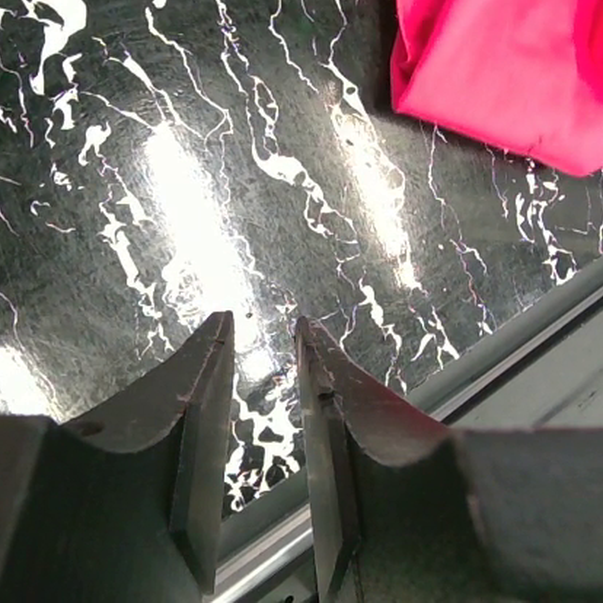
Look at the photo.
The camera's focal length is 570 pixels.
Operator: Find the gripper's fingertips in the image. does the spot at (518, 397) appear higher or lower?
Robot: lower
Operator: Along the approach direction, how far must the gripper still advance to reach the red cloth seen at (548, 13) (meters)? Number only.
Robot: 0.273
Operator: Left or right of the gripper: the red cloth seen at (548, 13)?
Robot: right
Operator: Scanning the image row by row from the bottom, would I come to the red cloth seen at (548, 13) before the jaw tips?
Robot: no
